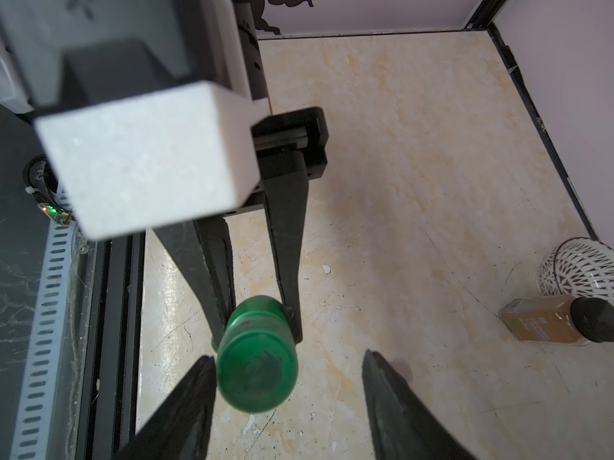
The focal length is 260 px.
depth of the spot at pixel [103, 124]: 3.7 cm
nearer of the spot at pixel [454, 55] and the spot at pixel [511, 433]: The spot at pixel [511, 433]
direct distance the spot at pixel [368, 386]–the spot at pixel [41, 309]: 43.5 cm
depth reading for the spot at pixel [186, 317]: 34.0 cm
